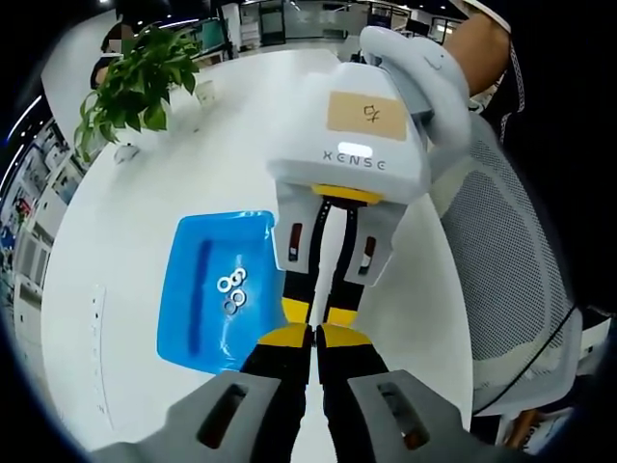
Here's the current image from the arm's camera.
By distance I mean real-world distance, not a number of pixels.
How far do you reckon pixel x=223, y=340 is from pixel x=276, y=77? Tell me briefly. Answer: Going straight from pixel x=223, y=340 to pixel x=276, y=77 covers 82.3cm.
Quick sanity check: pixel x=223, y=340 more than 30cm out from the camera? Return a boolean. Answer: False
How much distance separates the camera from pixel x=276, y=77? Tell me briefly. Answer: Along the camera's viewing axis, pixel x=276, y=77 is 60.3cm out.
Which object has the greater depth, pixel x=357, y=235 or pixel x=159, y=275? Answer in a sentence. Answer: Between pixel x=357, y=235 and pixel x=159, y=275, the one lying at greater depth is pixel x=159, y=275.
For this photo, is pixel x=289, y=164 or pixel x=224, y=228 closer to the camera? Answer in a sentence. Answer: Between pixel x=289, y=164 and pixel x=224, y=228, the one more in the foreground is pixel x=289, y=164.
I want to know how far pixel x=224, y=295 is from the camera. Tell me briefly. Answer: In camera coordinates, pixel x=224, y=295 has a depth of 21.7cm.
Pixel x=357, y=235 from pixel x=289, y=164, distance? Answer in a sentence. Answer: A straight line from pixel x=357, y=235 to pixel x=289, y=164 would be 7.9cm long.
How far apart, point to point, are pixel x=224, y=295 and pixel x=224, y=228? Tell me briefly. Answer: Measured point to point, pixel x=224, y=295 and pixel x=224, y=228 are 8.1cm apart.
